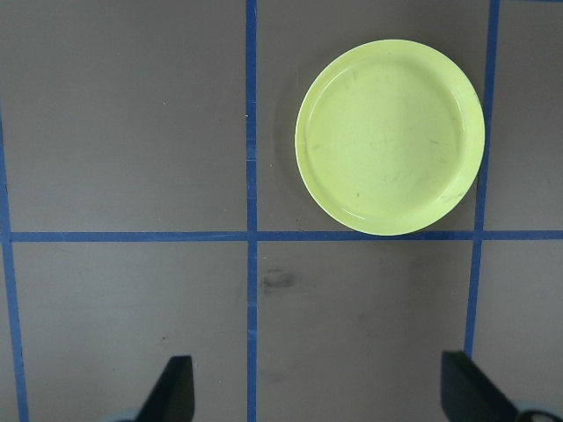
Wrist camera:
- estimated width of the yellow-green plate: 186 mm.
